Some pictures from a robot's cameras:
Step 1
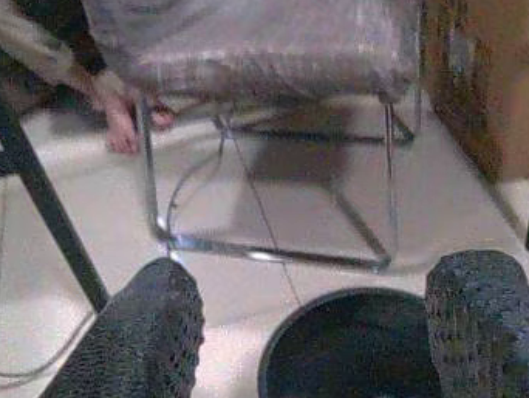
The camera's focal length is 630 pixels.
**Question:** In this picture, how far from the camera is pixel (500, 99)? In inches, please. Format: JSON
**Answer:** {"value_in": 42.5}

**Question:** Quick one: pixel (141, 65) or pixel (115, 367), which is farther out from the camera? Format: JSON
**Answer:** {"value": "pixel (141, 65)"}

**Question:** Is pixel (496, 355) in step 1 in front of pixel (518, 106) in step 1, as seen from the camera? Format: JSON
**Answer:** {"value": true}

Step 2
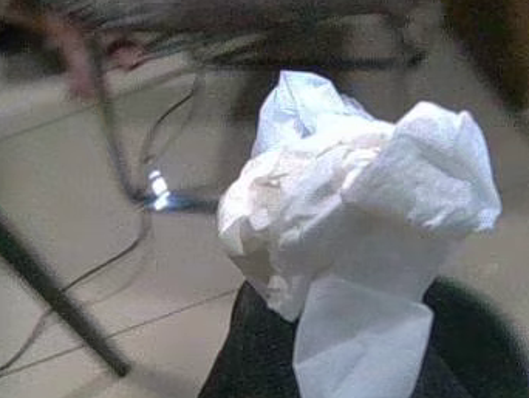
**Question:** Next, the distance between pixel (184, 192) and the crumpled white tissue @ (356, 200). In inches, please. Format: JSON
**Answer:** {"value_in": 38.4}

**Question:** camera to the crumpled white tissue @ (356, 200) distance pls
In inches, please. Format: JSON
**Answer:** {"value_in": 2.5}

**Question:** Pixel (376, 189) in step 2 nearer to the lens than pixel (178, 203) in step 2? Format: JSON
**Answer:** {"value": true}

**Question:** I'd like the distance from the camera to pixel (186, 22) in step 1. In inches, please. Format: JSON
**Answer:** {"value_in": 38.4}

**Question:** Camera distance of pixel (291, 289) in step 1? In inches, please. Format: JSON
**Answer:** {"value_in": 42.4}

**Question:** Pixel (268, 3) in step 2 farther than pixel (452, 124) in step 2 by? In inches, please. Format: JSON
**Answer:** {"value_in": 23.7}

